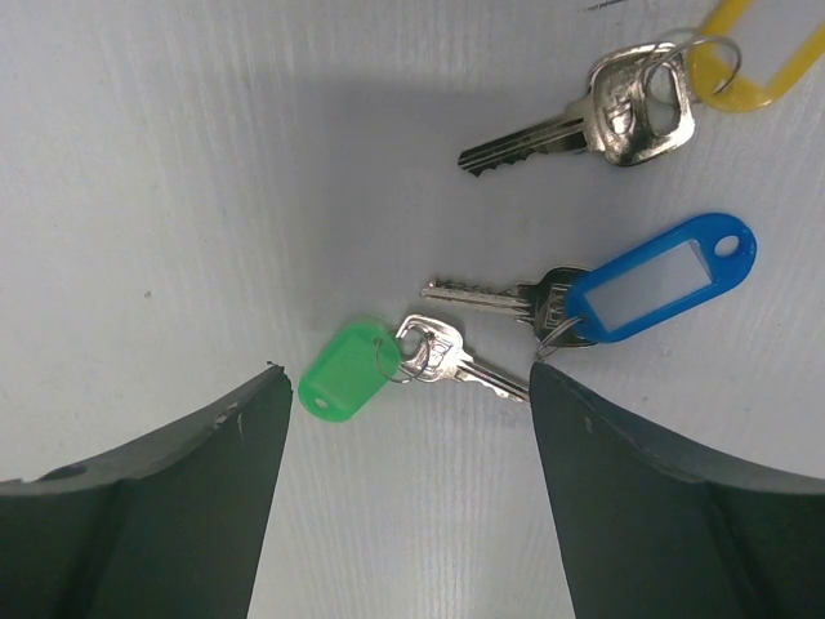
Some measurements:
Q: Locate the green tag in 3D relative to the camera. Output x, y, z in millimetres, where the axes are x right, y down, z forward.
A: (-25, 23, 172)
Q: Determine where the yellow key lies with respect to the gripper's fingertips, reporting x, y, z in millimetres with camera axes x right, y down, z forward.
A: (78, -78, -44)
